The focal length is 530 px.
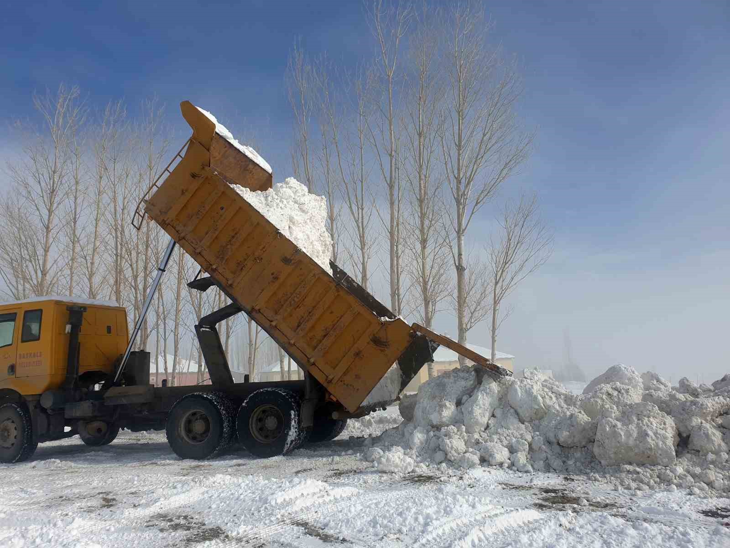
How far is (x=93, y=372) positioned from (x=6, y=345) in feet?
4.72

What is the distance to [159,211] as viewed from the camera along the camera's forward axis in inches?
320

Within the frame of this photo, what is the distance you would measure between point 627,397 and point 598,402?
25.0 inches

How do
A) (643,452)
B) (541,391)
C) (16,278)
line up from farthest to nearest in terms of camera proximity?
(16,278) → (541,391) → (643,452)

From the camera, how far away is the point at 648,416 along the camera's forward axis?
6.07 meters

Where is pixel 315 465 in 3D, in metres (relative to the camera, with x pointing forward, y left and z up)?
(7.07, 0.65, -2.54)

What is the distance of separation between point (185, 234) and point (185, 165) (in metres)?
1.06

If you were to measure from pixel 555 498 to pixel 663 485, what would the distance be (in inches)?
46.8

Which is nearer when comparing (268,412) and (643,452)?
(643,452)

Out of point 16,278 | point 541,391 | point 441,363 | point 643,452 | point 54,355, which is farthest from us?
point 441,363

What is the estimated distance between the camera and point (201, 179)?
314 inches

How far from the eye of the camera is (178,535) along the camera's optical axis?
442 cm

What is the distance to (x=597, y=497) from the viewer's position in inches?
202

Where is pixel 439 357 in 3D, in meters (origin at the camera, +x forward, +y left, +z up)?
(39.03, -5.43, -6.13)

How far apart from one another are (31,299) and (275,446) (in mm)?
4992

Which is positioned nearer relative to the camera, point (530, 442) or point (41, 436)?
point (530, 442)

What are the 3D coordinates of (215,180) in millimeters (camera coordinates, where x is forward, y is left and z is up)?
(7895, 2213, 1382)

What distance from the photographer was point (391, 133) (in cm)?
1786

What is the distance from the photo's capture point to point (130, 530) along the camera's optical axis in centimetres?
460

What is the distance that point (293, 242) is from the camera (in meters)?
7.48

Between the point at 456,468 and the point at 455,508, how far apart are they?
1.78 m

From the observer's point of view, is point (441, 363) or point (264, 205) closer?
point (264, 205)

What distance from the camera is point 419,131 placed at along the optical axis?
55.9ft
